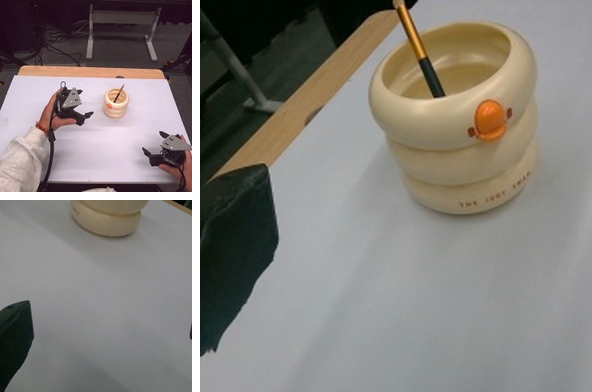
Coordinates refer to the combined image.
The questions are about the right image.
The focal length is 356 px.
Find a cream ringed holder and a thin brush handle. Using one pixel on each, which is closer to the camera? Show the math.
Cream ringed holder: pixel (457, 123), depth ≈ 18.5 cm
Thin brush handle: pixel (421, 52), depth ≈ 22.1 cm
Depths: 18.5 < 22.1
Closer: cream ringed holder
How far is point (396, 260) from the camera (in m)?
0.252
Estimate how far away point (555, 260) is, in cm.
22.1
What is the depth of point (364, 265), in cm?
25.7
